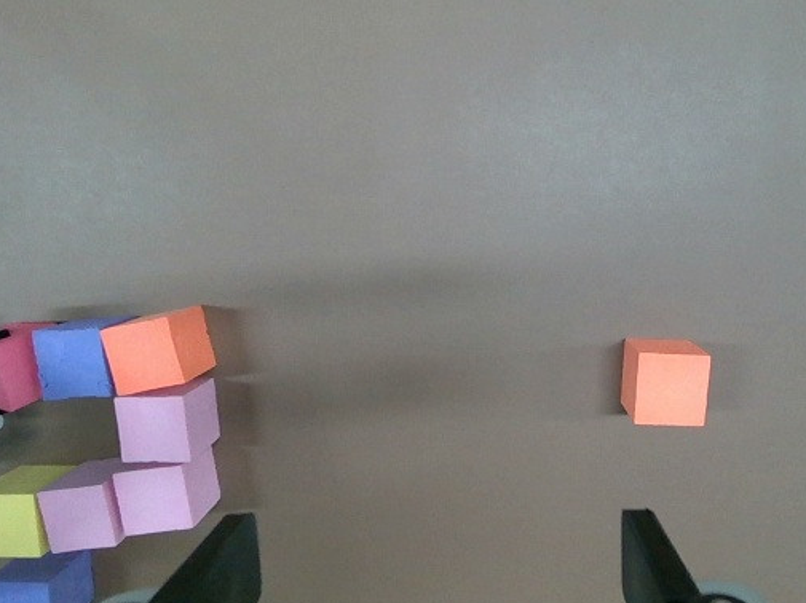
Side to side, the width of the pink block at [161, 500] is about 5.8 cm.
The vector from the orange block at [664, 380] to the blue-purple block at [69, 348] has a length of 50.2 cm.
